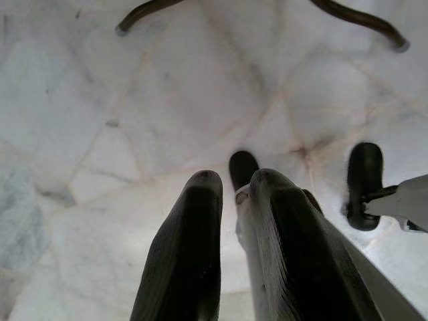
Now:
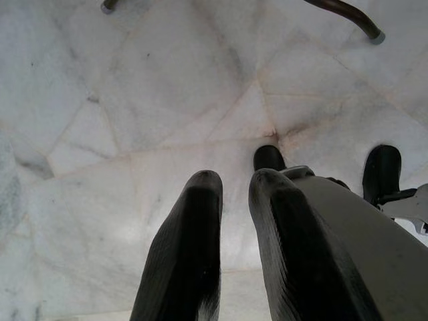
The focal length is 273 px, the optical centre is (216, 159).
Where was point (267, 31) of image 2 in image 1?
[288, 44]
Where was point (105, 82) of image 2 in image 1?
[124, 105]
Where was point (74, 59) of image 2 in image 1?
[90, 84]
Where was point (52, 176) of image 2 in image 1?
[74, 204]
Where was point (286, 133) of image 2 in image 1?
[313, 147]
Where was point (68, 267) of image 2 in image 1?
[97, 294]
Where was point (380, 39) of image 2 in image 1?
[405, 47]
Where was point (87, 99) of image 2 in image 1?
[106, 123]
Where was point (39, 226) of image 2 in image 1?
[64, 255]
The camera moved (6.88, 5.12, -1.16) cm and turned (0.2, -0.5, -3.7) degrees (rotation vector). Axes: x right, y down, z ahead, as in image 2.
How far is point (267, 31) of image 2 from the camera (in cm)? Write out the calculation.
Match in image 1: (288, 44)
Lens distortion: small
Without the rotation = (288, 44) rotated by (-0.2, 0.5, 3.7) degrees = (298, 50)
Shift in x = 298 - 267 = 31 px
Pixels from centre = 298 - 216 = 82 px
Depth = (focal length * move right - pixels from centre * move ahead) / shift = (273 * 6.88 - 82 * (-1.16)) / 31 = (1878.24 - (-95.12)) / 31 = 1973.36 / 31 = 63.7 cm
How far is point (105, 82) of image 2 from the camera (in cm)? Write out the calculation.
Match in image 1: (124, 105)
Lens distortion: small
Without the rotation = (124, 105) rotated by (-0.2, 0.5, 3.7) degrees = (130, 100)
Shift in x = 130 - 105 = 25 px
Pixels from centre = 130 - 216 = -86 px
Depth = (focal length * move right - pixels from centre * move ahead) / shift = (273 * 6.88 - (-86) * (-1.16)) / 25 = (1878.24 - 99.76) / 25 = 1778.48 / 25 = 71.1 cm
